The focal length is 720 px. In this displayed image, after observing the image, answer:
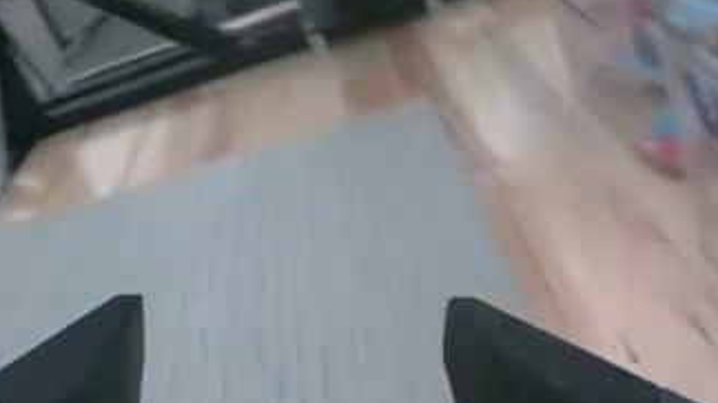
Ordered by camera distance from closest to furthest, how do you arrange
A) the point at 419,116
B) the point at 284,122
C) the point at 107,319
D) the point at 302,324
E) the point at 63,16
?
1. the point at 107,319
2. the point at 302,324
3. the point at 419,116
4. the point at 284,122
5. the point at 63,16

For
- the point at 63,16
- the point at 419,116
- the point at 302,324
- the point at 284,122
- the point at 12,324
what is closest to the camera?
the point at 302,324

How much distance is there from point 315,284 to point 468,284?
78 millimetres

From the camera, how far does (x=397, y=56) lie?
1.959 feet

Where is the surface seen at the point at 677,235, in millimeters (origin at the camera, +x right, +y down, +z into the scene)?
(134, 15, 338)

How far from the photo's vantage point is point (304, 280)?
38.0cm

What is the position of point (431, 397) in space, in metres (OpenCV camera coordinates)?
(0.027, 0.077, 0.294)

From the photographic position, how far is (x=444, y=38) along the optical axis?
0.60 m

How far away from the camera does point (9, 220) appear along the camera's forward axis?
1.794 feet

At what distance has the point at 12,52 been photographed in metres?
0.65

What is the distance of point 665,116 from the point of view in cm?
40.8

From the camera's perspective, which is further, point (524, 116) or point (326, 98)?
point (326, 98)

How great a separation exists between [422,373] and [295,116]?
29.6 cm

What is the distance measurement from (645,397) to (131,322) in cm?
6.0

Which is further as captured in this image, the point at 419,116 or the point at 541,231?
the point at 419,116

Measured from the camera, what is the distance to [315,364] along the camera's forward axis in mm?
326

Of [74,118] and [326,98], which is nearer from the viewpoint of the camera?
[326,98]

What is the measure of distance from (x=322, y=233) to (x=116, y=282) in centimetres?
13.1

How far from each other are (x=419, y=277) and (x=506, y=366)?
0.27 metres

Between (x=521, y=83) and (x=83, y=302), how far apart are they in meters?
0.32

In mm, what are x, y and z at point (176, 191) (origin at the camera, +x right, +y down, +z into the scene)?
(-132, -7, 509)

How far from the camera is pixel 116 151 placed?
0.60 m

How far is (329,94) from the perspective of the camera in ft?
1.88
